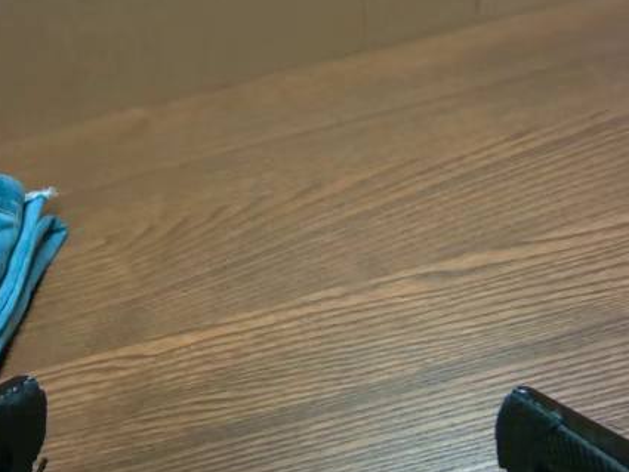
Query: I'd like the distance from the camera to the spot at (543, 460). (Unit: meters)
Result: The spot at (543, 460) sits about 0.084 m away.
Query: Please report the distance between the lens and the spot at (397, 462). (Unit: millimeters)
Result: Around 229 mm.
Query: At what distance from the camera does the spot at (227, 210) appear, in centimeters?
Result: Around 39.4 cm.
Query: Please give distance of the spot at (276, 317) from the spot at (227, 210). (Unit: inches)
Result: Roughly 4.9 in in a straight line.
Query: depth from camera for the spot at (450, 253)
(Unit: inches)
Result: 12.9 in or so.
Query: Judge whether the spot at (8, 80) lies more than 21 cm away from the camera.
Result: yes
